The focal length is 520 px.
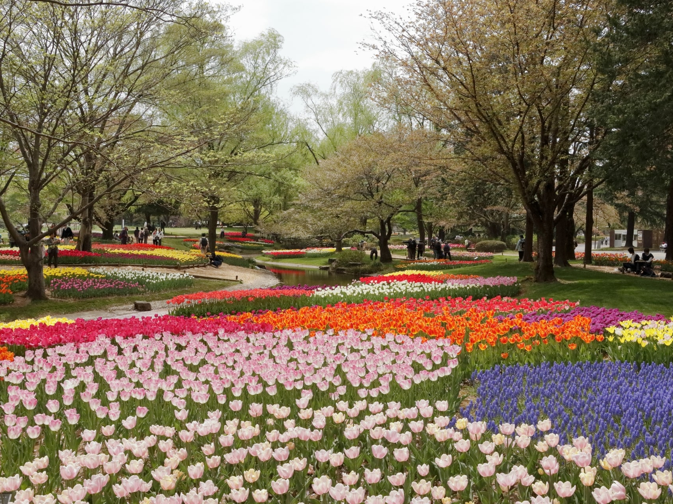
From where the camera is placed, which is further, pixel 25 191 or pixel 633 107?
pixel 25 191

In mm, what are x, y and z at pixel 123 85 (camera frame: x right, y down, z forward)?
(-5858, -4596, 14488)

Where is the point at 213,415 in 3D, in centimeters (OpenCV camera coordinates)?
(-77, 102, 325)

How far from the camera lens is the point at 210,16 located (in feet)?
56.9

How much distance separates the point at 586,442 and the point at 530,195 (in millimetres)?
14544

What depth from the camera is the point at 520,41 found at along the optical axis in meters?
14.3

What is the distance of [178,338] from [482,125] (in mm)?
12906

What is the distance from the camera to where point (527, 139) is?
18.8 m

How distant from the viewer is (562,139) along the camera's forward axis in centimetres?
1687

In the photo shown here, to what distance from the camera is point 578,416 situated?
357cm

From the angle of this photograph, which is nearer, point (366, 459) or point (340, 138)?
point (366, 459)

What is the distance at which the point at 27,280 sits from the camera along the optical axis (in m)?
15.8

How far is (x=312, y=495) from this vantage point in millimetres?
2969

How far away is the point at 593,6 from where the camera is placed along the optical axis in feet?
49.9

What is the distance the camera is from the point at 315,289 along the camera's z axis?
14912 mm

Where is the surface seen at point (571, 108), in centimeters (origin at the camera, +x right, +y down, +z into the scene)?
(756, -463, 1651)

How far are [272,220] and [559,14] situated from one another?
34.8 metres

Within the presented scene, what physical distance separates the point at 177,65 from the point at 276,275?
451 inches

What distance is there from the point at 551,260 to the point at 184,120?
41.4ft

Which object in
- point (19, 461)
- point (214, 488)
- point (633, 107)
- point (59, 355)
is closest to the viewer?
point (214, 488)

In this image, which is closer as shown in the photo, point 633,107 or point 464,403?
point 464,403

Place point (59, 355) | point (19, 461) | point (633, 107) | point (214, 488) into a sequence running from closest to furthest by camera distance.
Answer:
1. point (214, 488)
2. point (19, 461)
3. point (59, 355)
4. point (633, 107)

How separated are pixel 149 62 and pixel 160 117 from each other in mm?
11394
